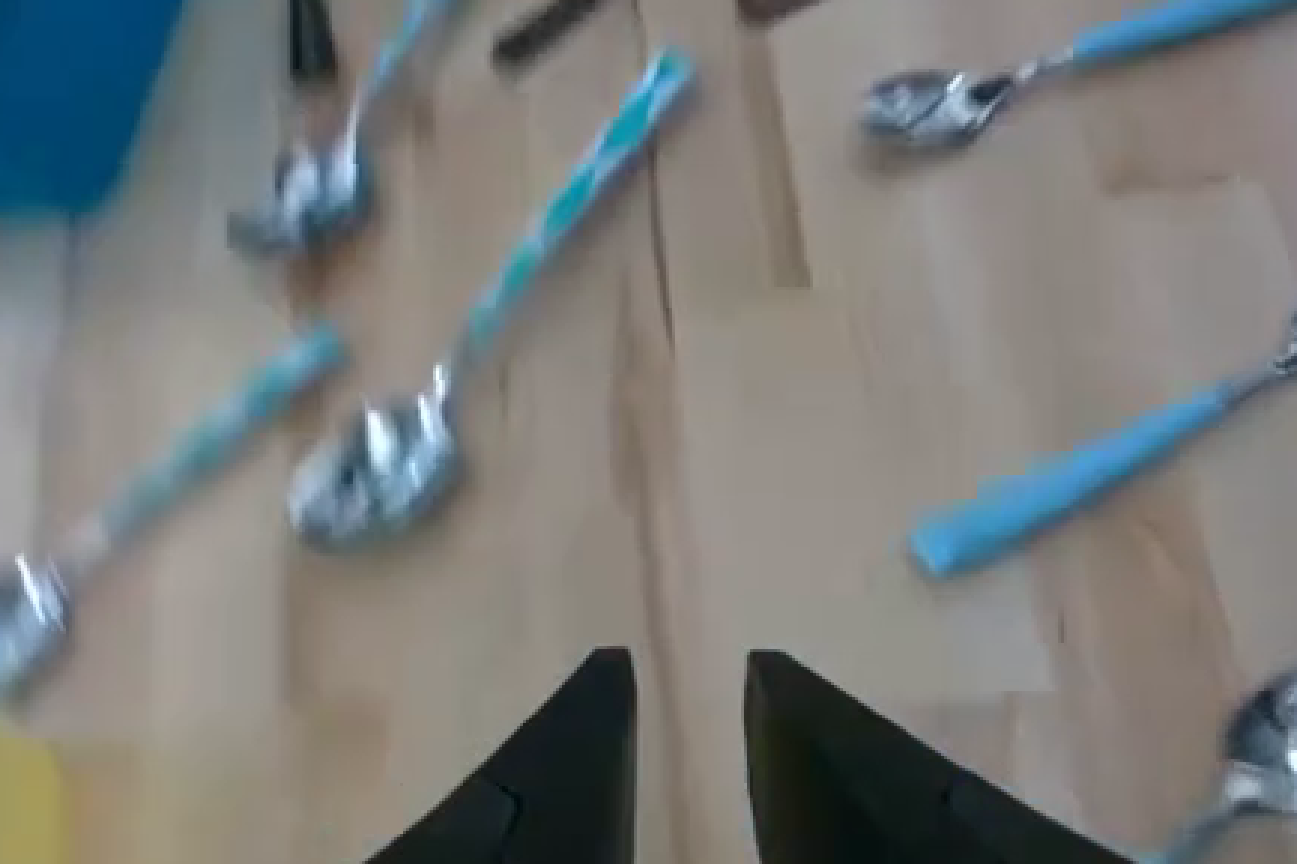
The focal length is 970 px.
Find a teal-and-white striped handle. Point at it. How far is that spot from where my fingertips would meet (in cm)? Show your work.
Where the fingertips would meet: at (693, 689), depth ≈ 11.0 cm
Teal-and-white striped handle: at (664, 82), depth ≈ 32.0 cm
Ahead = object depth - fingertip depth = 32.0 - 11.0 = 21.0 cm
Right of the fingertips ≈ 1.0 cm
Down from the fingertips ≈ -16.4 cm
Straight-line distance = sqrt(ahead^2 + right^2 + down^2) = sqrt(21.0^2 + 1.0^2 + (-16.4)^2) = 26.7 cm
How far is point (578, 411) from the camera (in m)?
0.301
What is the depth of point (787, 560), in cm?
27.0
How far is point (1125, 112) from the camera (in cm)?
29.1
